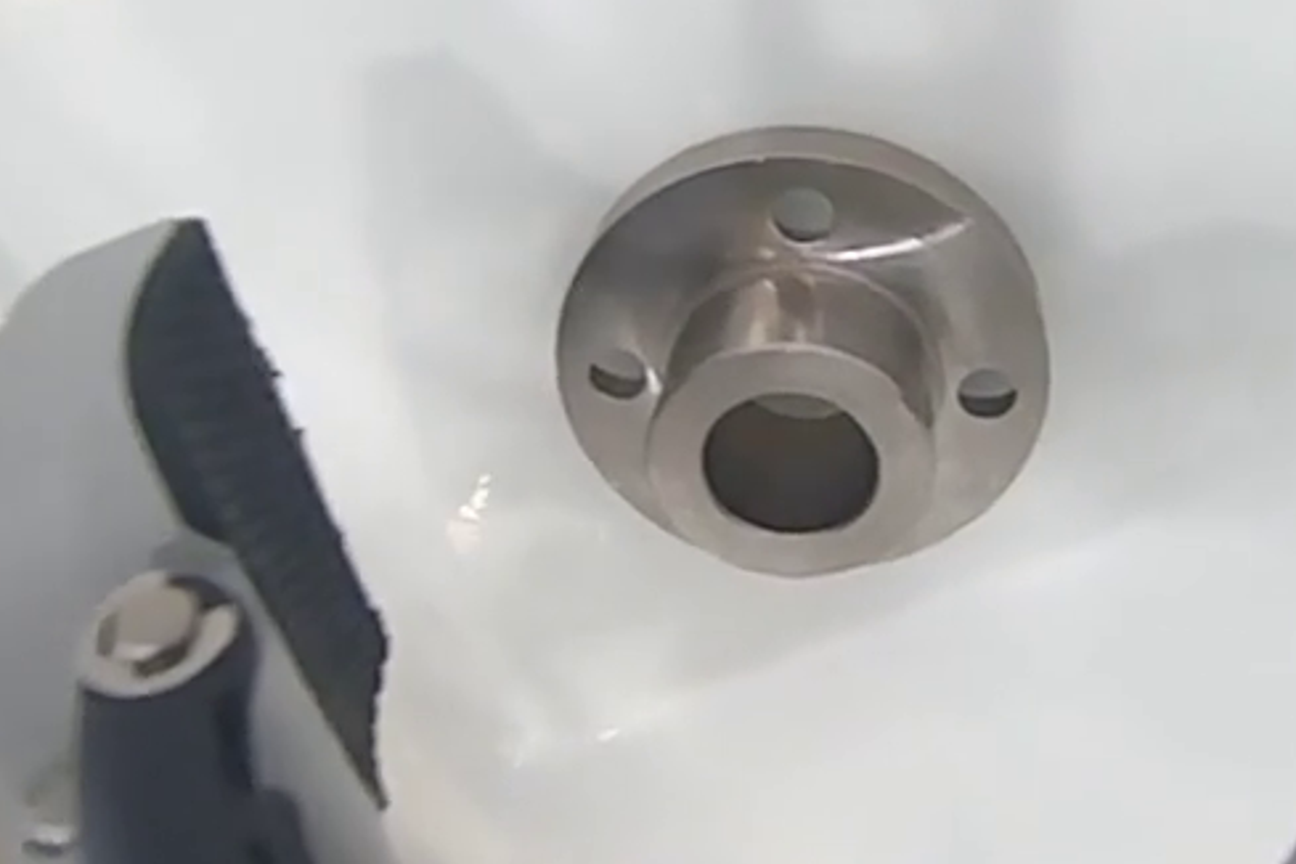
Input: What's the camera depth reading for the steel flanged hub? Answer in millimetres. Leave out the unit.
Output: 129
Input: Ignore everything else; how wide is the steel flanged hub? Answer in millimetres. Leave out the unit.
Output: 54
